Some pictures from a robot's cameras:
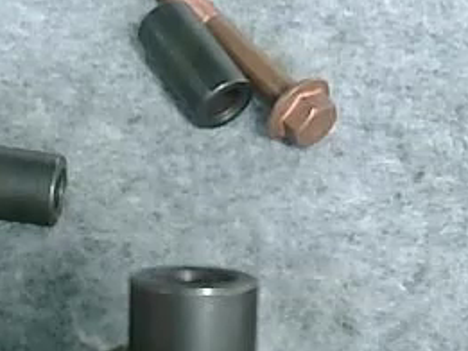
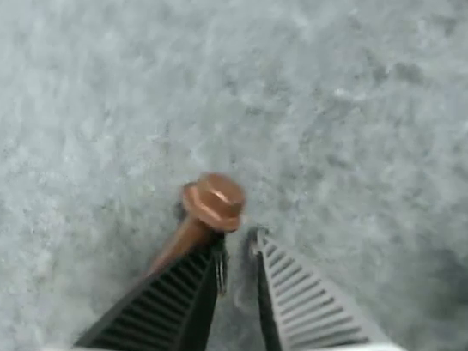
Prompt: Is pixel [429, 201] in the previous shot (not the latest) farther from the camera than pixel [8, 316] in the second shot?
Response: yes

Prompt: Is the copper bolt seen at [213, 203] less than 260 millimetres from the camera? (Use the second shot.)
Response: yes

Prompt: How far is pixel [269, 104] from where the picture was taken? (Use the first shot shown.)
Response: 217 millimetres

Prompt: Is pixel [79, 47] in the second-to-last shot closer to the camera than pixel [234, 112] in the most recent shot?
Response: no

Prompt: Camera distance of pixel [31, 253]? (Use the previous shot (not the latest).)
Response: 188 millimetres

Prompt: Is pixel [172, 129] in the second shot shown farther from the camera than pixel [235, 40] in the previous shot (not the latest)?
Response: no

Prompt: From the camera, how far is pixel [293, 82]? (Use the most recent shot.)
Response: 111 millimetres

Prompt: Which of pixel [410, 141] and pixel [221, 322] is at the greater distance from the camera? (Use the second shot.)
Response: pixel [221, 322]

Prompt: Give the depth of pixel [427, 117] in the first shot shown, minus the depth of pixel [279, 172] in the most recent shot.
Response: 115 millimetres

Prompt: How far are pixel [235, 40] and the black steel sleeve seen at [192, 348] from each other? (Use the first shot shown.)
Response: 129 millimetres

